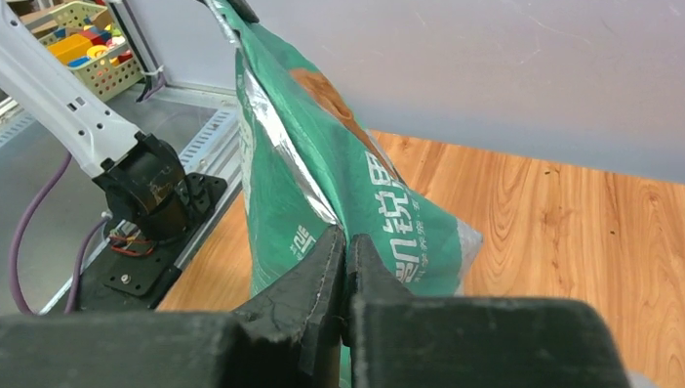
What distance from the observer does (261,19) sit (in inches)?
25.71

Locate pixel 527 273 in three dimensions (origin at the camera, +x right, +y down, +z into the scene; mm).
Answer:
(218, 93, 482)

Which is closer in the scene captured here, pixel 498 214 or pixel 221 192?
pixel 498 214

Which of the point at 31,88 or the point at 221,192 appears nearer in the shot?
the point at 31,88

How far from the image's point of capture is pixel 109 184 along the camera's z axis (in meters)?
0.470

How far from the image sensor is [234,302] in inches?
19.91

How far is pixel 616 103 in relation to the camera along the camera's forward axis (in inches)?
21.01

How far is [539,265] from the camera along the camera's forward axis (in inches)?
19.15

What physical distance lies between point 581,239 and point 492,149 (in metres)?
0.210

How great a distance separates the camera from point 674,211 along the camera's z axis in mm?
510

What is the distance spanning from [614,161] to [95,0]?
106.6 cm

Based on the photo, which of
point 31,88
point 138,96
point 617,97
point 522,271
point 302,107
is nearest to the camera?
point 302,107

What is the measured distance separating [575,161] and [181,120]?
0.658 m

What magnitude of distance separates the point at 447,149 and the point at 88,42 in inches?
28.34

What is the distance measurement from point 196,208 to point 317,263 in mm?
520

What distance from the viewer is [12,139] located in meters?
0.775

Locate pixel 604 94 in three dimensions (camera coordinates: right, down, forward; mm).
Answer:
(348, -132, 531)

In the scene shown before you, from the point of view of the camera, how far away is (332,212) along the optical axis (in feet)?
0.512

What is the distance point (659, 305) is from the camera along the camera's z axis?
436 millimetres

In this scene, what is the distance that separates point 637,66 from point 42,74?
0.661 metres

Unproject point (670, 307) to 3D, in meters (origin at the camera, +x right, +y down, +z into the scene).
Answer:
(0.357, 0.123, 0.433)

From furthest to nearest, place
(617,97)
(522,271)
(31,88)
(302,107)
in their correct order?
(617,97) → (522,271) → (31,88) → (302,107)
